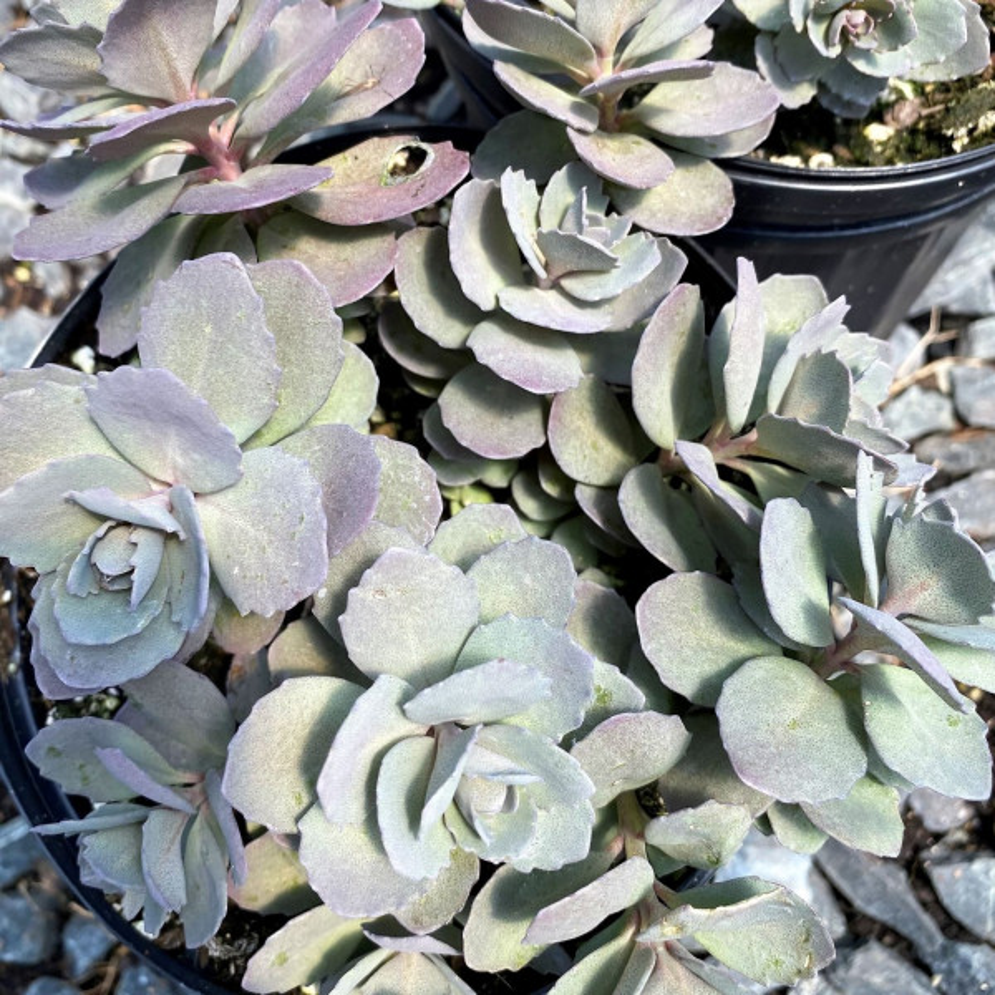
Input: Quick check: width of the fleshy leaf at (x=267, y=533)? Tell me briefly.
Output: 2.9 cm wide.
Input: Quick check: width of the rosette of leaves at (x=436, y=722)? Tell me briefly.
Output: 7.4 cm wide.
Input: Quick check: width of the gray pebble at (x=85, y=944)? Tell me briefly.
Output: 1.9 cm wide.
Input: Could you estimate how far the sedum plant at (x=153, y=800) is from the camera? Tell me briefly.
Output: 30.6 cm from the camera.
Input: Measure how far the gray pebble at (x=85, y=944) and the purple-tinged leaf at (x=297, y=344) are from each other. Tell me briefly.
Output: Approximately 25.8 cm.
